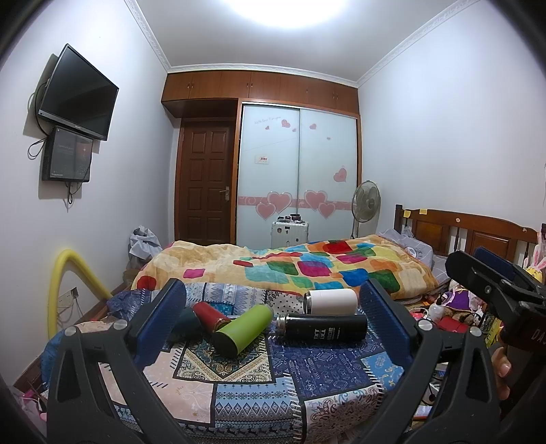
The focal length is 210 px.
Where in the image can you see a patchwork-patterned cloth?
(239, 403)

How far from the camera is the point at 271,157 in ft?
7.72

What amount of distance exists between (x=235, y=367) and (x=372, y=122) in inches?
103.21

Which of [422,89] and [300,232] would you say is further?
[300,232]

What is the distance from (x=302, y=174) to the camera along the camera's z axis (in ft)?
7.90

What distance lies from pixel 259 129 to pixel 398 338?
250.5cm

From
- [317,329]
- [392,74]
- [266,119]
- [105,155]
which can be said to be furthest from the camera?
[266,119]

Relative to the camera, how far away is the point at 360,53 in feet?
5.29

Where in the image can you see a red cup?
(210, 316)

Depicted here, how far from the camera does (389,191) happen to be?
6.258 ft

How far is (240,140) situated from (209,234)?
1.41m

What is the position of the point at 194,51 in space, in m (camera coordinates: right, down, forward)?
(-0.917, -1.941, 1.705)

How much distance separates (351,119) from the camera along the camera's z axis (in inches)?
94.21

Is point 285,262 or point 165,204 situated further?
point 165,204

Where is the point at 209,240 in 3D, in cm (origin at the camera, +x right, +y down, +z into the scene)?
(-93.7, 29.6, 294.6)

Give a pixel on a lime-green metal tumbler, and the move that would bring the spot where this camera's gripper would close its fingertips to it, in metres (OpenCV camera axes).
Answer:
(244, 328), offset (-0.060, 0.190, 0.262)

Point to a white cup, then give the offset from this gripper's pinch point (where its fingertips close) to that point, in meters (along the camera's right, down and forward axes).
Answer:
(331,301), offset (0.150, 0.175, 0.367)

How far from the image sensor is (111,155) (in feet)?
4.18

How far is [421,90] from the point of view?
120.0cm

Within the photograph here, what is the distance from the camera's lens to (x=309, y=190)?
2.43 meters

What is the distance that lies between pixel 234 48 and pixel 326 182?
6.375ft
